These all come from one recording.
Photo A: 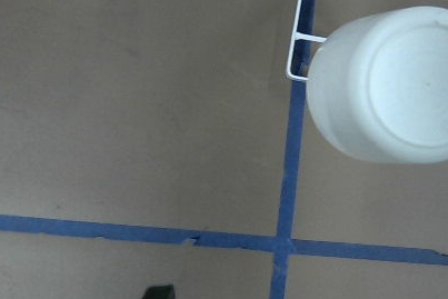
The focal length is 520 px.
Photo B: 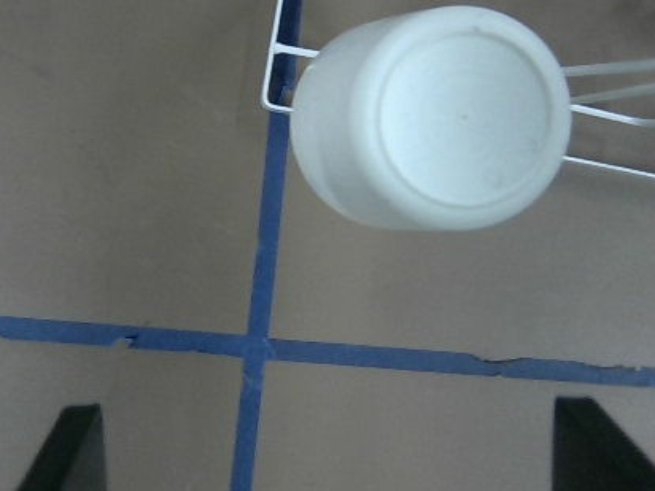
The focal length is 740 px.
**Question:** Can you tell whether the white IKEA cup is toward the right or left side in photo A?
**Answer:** Right

